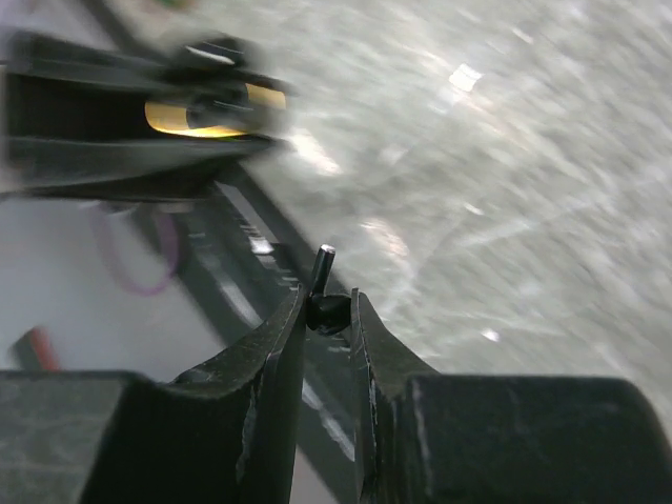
Q1. So is the spot at pixel (492, 157) further from the camera than 800 millimetres, would you say? (Y/N)
A1. N

Q2. What depth would a depth sensor at the camera report for the spot at pixel (578, 200), in mm? Just the number.
A2. 312

Q3. What's the range from the camera to the spot at pixel (77, 141), in mm? Just the number.
A3. 192

